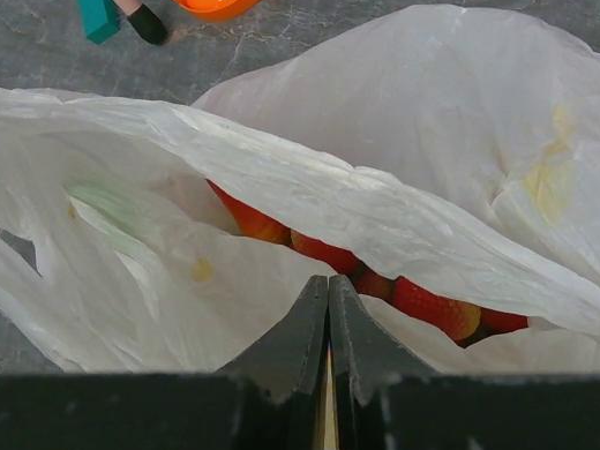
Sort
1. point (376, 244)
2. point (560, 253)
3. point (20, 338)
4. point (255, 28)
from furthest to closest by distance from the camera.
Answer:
1. point (20, 338)
2. point (255, 28)
3. point (560, 253)
4. point (376, 244)

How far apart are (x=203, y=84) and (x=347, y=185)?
9.72 inches

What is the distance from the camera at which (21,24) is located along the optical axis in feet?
1.583

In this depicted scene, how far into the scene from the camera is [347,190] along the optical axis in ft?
0.510

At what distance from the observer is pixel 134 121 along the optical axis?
0.540ft

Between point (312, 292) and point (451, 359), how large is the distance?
0.110 m

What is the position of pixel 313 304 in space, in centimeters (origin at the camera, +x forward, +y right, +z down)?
(11.5, 0.3, 1.8)

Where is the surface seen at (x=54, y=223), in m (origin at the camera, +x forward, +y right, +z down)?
(0.172, -0.082, -0.001)

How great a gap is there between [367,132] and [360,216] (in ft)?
0.252

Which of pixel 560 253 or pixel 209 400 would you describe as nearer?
pixel 209 400

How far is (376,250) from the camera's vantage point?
0.163 metres

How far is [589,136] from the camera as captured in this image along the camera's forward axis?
7.21 inches

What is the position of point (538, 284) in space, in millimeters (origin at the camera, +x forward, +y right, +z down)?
(161, 80, 20)

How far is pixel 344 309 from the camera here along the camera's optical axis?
0.109 m

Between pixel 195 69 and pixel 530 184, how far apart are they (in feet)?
0.881

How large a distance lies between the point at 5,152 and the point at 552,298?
18.8 centimetres

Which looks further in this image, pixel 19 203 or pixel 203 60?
pixel 203 60

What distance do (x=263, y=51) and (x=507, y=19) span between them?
0.189 meters

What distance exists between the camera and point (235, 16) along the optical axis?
1.209ft

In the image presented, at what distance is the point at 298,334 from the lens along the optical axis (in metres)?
0.097

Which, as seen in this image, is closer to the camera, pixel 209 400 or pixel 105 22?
pixel 209 400

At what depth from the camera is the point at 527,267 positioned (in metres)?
0.159

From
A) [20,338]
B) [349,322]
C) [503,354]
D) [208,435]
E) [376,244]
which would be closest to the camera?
[208,435]
